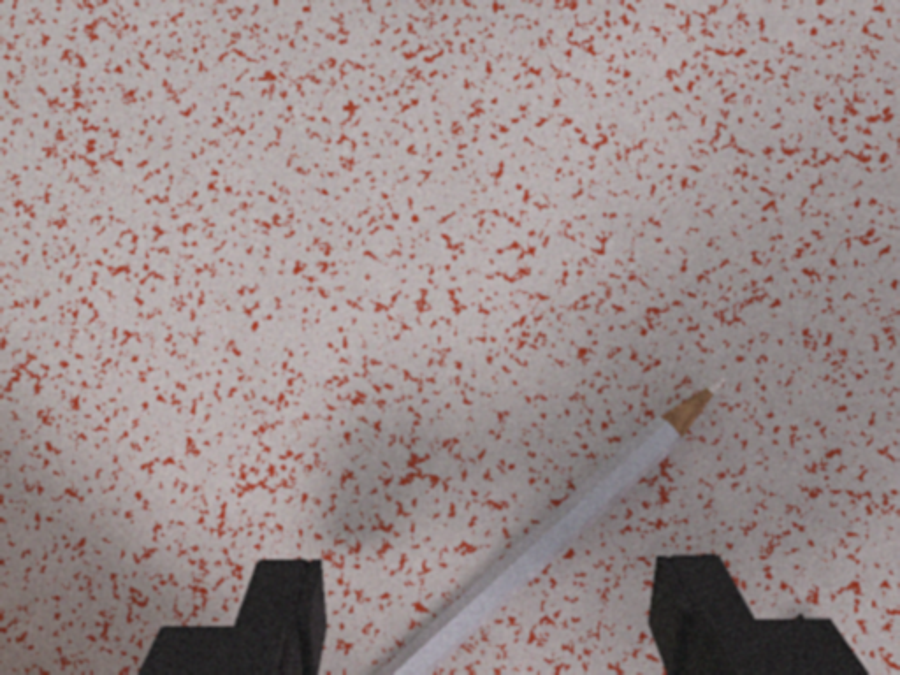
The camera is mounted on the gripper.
- The gripper needs to line up with the pencil seen at column 549, row 538; what side-to-side move does that take in m?
- From here, 0.014 m to the right.
- What is the fingertip distance to pixel column 897, row 331 in m?
- The gap is 0.109 m.
- Please give the horizontal and the vertical move that line up the jaws with pixel column 707, row 197. Measure in m.
- Correction is 0.054 m to the right and 0.071 m up.
- Pixel column 686, row 484: offset from the fingertips, in the hand frame in m?
- That's 0.046 m to the right, 0.012 m up and 0.021 m forward.
- What forward advance puts the fingertips level with the pencil seen at column 549, row 538 in m?
- Roughly 0.011 m ahead of the tips.
